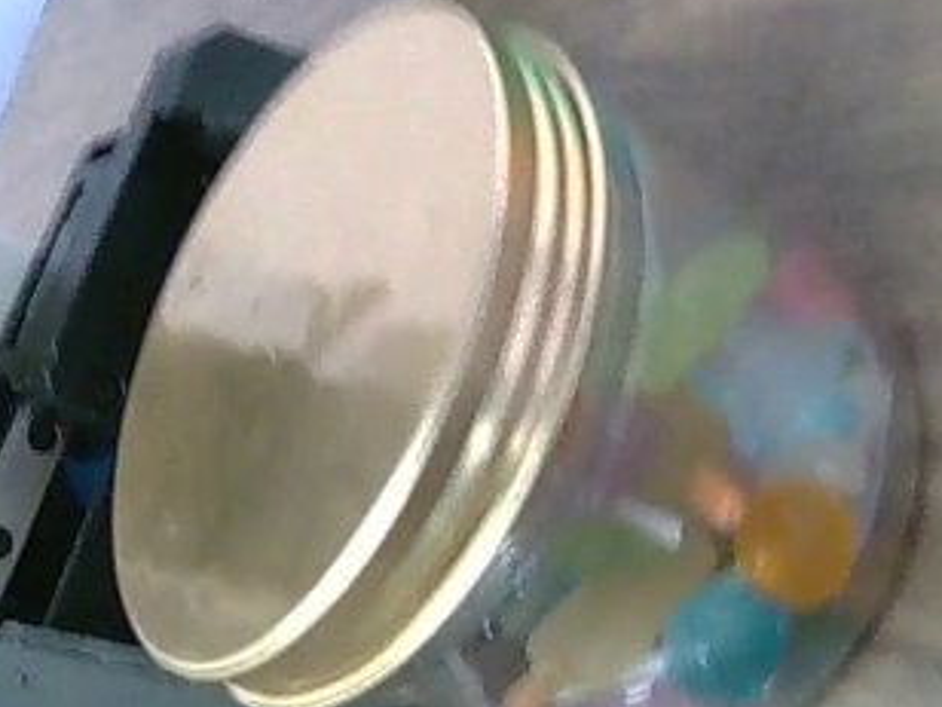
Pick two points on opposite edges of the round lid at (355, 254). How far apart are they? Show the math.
Real size: about 8.0 cm
Opposite edges: (185, 675), (455, 9)
Size in pixels = sqrt((455 - 185)^2 + (675 - 9)^2) = 719 px
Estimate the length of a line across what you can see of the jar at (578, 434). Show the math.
Real size: about 10.3 cm
Opposite edges: (164, 291), (898, 545)
Size in pixels = sqrt((898 - 164)^2 + (545 - 291)^2) = 777 px
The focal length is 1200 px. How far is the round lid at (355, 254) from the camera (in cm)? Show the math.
Depth = focal length * real size / size in pixels = 1200 * 8.0 / 719 = 13.4 cm
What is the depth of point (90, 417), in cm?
19.9
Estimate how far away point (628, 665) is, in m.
0.132
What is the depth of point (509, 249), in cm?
11.2
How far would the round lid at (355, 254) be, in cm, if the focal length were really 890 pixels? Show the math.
Depth = focal length * real size / size in pixels = 890 * 8.0 / 719 = 9.9 cm
